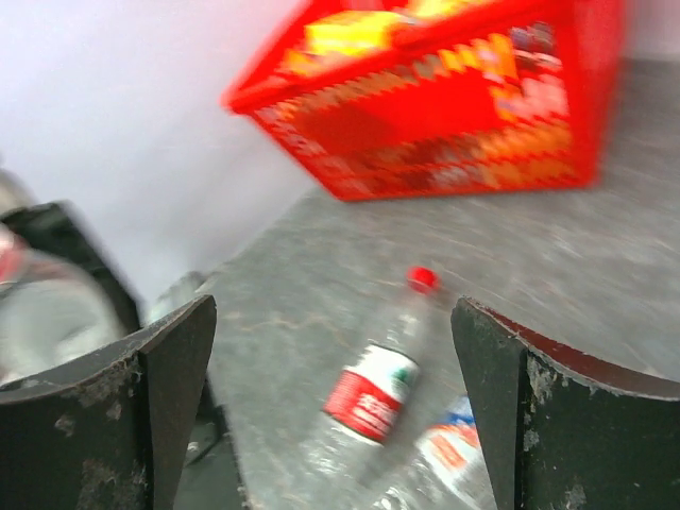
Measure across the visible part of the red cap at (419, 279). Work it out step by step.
Real size ≈ 3.1 cm
Opposite edges: (408, 279), (437, 279)
Size in pixels = 437 - 408 = 29 px
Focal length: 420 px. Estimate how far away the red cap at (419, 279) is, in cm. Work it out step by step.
Distance = focal length × real size / size in pixels = 420 × 3.1 / 29 = 44.9 cm
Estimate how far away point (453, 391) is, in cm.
39.4
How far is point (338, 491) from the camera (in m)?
0.395
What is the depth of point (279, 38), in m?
0.622
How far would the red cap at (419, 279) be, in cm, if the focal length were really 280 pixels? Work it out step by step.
Distance = focal length × real size / size in pixels = 280 × 3.1 / 29 = 29.9 cm
